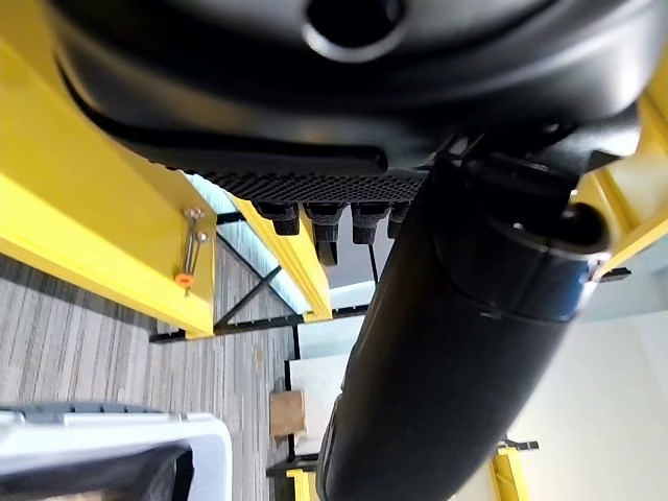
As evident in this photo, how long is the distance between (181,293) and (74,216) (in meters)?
0.30

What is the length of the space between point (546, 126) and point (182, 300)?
86.6 cm

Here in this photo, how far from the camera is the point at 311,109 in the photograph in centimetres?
4.9

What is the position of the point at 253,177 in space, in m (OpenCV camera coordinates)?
(-0.023, -0.020, 0.077)

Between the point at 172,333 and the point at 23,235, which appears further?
the point at 172,333

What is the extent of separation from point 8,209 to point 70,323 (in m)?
0.37

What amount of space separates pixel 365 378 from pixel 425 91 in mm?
55

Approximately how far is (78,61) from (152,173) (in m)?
0.84

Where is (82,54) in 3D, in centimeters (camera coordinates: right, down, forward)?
(-3.9, -3.0, 4.5)

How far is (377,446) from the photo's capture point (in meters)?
0.07

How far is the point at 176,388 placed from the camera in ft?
3.32

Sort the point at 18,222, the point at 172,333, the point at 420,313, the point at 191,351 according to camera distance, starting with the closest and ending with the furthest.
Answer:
1. the point at 420,313
2. the point at 18,222
3. the point at 172,333
4. the point at 191,351

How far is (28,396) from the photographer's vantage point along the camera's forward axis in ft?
1.89

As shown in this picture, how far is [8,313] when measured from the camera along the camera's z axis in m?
0.57

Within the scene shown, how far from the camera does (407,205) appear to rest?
0.11m

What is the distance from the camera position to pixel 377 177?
7.8 cm

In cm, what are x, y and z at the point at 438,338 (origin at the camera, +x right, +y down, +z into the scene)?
(1.6, 1.4, 5.7)

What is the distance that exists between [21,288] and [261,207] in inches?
30.01

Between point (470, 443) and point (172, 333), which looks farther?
point (172, 333)

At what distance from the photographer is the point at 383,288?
65 millimetres

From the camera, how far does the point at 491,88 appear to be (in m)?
0.04

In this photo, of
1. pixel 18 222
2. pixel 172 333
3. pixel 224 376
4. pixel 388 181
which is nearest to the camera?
pixel 388 181

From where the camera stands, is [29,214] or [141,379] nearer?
[29,214]
